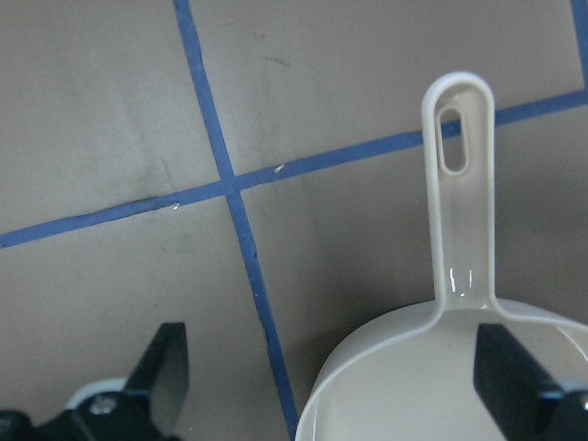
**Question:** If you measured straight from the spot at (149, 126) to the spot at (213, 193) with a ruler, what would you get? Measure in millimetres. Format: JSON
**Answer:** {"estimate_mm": 61}

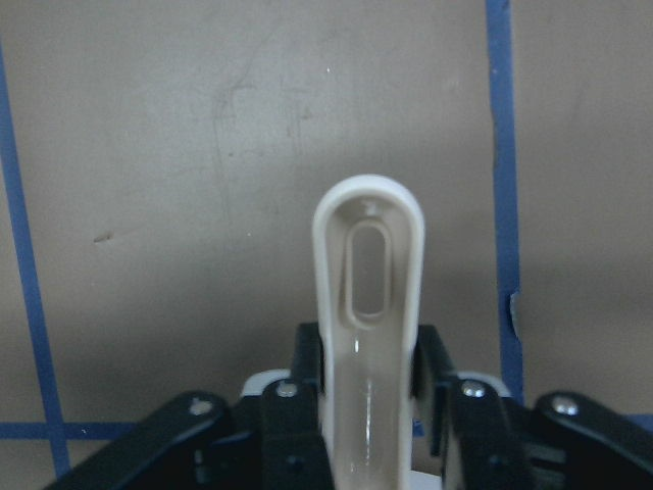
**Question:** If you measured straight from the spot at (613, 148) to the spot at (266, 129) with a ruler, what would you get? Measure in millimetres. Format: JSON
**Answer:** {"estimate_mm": 157}

